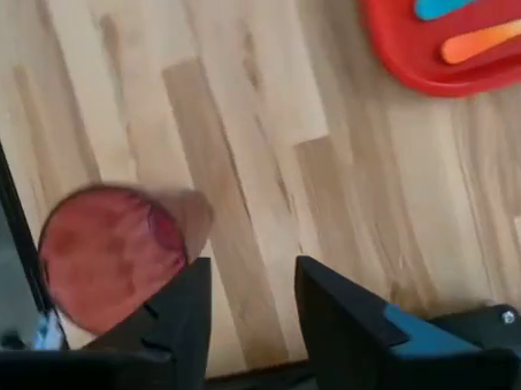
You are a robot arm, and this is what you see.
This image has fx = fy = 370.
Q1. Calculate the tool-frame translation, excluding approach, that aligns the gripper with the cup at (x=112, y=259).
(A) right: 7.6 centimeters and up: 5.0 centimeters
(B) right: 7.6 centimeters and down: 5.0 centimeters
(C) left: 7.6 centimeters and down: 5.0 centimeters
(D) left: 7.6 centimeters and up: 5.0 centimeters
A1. C

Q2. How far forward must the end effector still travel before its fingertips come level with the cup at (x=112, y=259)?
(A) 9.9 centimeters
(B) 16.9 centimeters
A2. A

